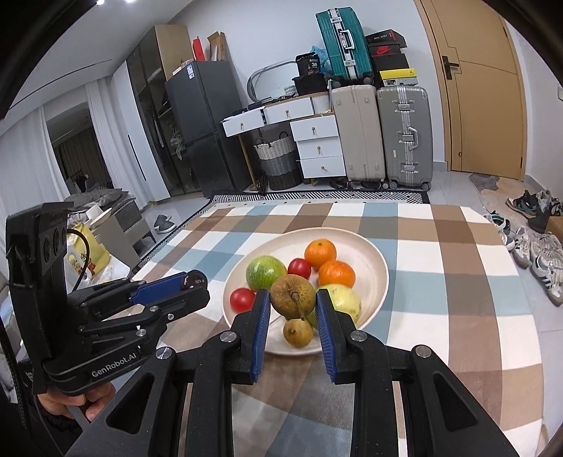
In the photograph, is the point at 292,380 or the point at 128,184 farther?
the point at 128,184

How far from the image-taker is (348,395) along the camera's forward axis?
14.6 centimetres

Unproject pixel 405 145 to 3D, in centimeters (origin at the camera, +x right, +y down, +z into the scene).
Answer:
(73.8, -63.6, 115.8)

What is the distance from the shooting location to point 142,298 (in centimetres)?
15.1

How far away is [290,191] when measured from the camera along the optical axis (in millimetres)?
1753

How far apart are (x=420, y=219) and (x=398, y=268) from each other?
0.414 feet

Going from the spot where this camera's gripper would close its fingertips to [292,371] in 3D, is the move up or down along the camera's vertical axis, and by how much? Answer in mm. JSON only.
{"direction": "down", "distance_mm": 84}

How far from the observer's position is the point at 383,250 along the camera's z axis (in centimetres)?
28.3

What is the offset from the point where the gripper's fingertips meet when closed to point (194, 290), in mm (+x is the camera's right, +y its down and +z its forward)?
(-77, 0, 23)

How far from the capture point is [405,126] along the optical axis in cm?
108.1

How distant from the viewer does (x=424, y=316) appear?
18.5cm

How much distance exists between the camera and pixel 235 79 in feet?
5.582

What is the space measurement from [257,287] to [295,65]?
2.017 m

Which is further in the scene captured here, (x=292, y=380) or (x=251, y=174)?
(x=251, y=174)

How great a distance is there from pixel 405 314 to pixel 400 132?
52.98 inches

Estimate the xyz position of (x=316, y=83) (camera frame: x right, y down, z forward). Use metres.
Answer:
(0.175, -1.138, 1.214)

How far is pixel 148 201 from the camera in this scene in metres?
2.970

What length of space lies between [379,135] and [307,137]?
0.525 m

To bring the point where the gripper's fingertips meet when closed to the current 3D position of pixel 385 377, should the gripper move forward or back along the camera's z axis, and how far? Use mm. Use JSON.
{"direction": "back", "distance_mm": 73}

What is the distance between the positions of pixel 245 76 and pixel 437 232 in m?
2.284

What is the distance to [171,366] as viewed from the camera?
6.0cm

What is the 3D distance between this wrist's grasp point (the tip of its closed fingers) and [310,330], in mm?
73

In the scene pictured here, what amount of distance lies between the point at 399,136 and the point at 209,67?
5.802 ft

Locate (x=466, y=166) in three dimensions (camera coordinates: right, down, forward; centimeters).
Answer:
(157.3, -69.5, 137.6)

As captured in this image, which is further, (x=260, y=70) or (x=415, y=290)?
(x=260, y=70)

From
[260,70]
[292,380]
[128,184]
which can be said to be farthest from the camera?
[128,184]

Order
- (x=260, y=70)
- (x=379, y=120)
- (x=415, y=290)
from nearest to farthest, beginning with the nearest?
(x=415, y=290), (x=379, y=120), (x=260, y=70)
